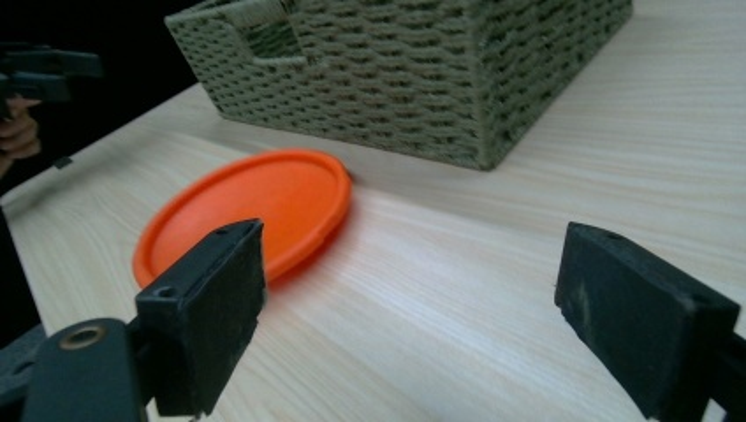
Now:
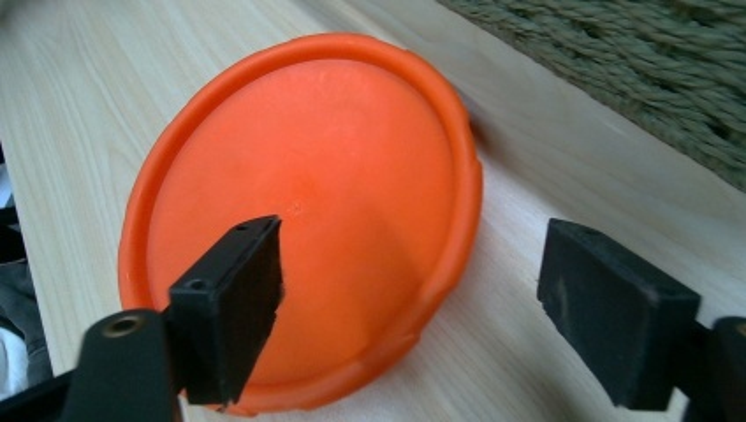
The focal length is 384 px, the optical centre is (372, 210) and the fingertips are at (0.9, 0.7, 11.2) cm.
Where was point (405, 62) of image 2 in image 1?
[310, 153]
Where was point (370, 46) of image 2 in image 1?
[292, 152]
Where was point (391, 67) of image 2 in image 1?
[304, 158]
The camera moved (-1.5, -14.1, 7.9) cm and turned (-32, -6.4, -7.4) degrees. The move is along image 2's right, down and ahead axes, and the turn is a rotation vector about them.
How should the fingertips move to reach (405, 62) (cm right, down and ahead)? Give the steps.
Same point in image 1: (310, 153)
Lens distortion: small
With the camera's turn undone = (310, 153) rotated by (32, 6.4, 7.4) degrees = (369, -122)
Shift in y = -122 - 62 = -184 px
Pixels from centre = -122 - 210 = -332 px
Depth = (focal length · move down - pixels from centre · move ahead) / shift = (384 · (-14.1) - (-332) · 7.9) / (-184) = (-5414.4 - (-2622.8)) / (-184) = -2791.6 / (-184) = 15.2 cm
Right of the camera = (x - centre x) · depth / focal length = (405 - 372) · 15.2 / 384 = 1.3 cm
Down from the camera = (y - centre y) · depth / focal length = (62 - 210) · 15.2 / 384 = -5.9 cm
Offset = (right, down, depth) - fingertips = (1.3, -5.9, 15.2) - (0.9, 0.7, 11.2) = (0.4, -6.6, 4.0) cm
Is that point where the fingertips would close? no
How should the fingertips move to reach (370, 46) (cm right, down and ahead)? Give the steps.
Same point in image 1: (292, 152)
Lens distortion: small
With the camera's turn undone = (292, 152) rotated by (32, 6.4, 7.4) degrees = (347, -126)
Shift in y = -126 - 46 = -172 px
Pixels from centre = -126 - 210 = -336 px
Depth = (focal length · move down - pixels from centre · move ahead) / shift = (384 · (-14.1) - (-336) · 7.9) / (-172) = (-5414.4 - (-2654.4)) / (-172) = -2760 / (-172) = 16.0 cm
Right of the camera = (x - centre x) · depth / focal length = (370 - 372) · 16.0 / 384 = -0.1 cm
Down from the camera = (y - centre y) · depth / focal length = (46 - 210) · 16.0 / 384 = -6.8 cm
Offset = (right, down, depth) - fingertips = (-0.1, -6.8, 16.0) - (0.9, 0.7, 11.2) = (-1.0, -7.5, 4.8) cm
Is that point where the fingertips would close? no
